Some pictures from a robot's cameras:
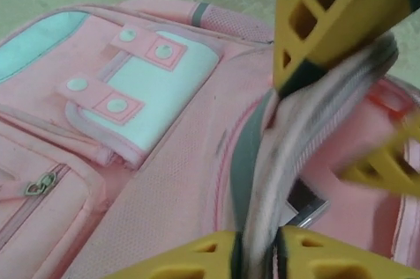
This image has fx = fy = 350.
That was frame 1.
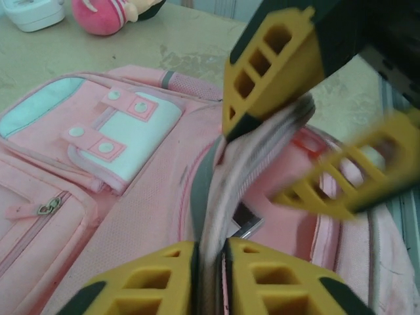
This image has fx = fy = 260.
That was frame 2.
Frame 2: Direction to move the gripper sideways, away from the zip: right.
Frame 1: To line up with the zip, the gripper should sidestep left.
